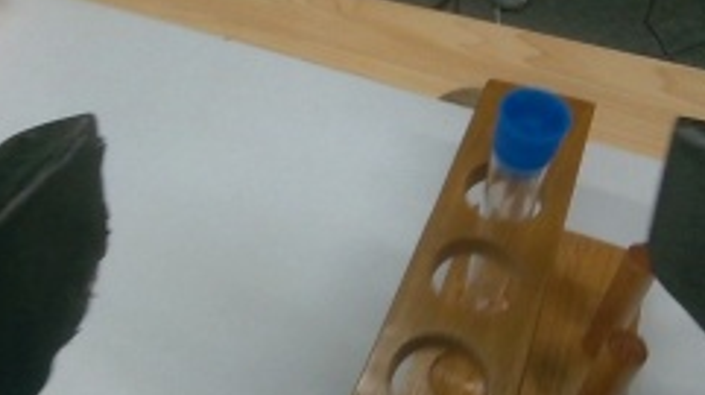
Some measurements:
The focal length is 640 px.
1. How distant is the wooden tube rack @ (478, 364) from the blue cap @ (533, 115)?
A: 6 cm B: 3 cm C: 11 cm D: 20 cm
A: 6 cm
